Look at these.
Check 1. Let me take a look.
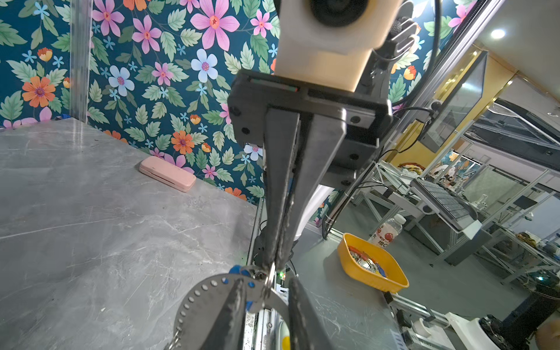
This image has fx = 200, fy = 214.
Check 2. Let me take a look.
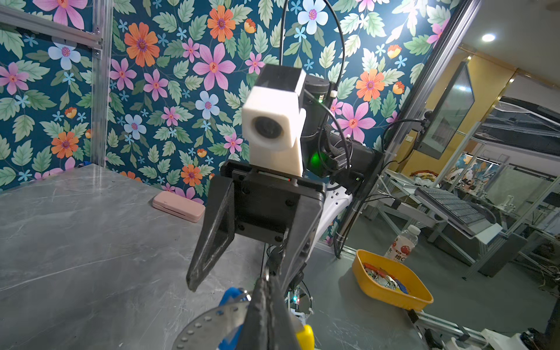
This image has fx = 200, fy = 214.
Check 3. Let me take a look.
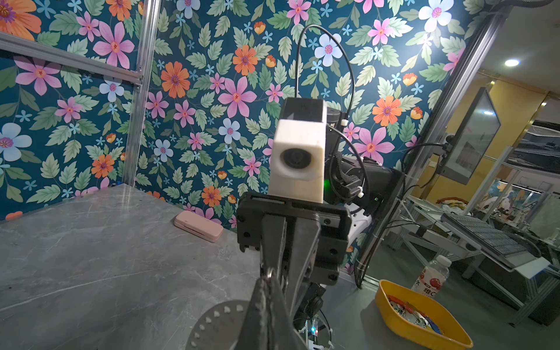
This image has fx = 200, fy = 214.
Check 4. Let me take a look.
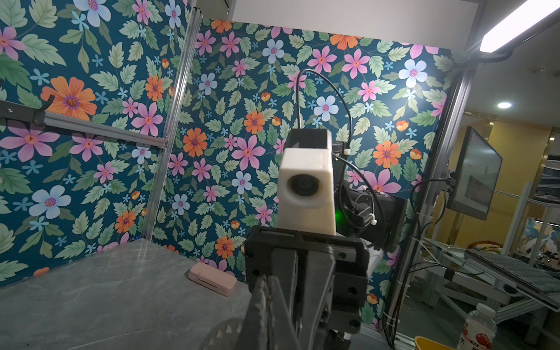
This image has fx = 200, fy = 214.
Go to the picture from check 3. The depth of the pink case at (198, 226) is 0.681 metres.
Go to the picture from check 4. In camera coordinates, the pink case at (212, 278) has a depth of 0.663 metres.
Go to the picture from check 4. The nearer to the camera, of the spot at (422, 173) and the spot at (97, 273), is the spot at (97, 273).
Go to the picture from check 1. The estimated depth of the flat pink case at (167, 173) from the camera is 0.624 metres.
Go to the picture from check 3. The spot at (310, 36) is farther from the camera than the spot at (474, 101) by 0.167 metres.
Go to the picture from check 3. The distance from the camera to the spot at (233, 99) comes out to 0.720 metres.
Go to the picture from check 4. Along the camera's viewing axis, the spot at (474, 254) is 0.468 metres out.
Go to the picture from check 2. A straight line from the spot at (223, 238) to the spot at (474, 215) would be 0.749 metres long.
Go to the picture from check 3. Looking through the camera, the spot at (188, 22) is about 0.685 metres away.
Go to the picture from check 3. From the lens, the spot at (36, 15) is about 0.440 metres away.
